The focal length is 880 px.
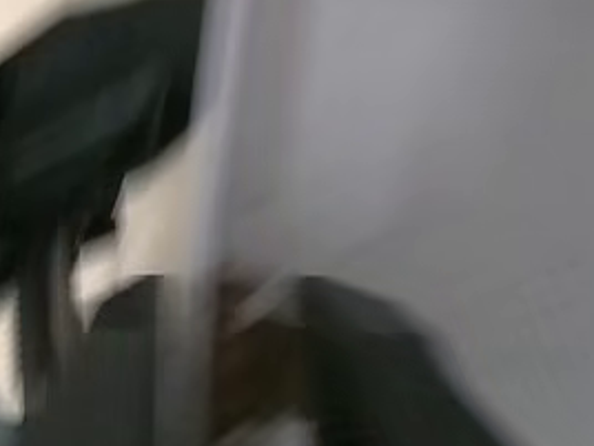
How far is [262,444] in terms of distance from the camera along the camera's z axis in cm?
9.4

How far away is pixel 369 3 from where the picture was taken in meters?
0.123

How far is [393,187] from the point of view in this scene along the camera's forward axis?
12.3 cm

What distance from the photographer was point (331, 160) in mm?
120

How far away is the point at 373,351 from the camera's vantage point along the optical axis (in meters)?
0.080

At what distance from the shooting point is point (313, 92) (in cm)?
12.0

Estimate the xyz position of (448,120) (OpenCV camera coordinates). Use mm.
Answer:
(21, -14, 126)

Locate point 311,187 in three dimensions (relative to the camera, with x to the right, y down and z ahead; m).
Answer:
(0.002, -0.005, 0.118)

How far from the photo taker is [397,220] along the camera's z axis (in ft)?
0.402

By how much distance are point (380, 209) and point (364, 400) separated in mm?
50

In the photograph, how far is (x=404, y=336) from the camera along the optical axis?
83 mm

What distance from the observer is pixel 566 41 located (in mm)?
133

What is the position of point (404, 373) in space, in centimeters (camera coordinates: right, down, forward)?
(0.9, 1.3, 7.8)
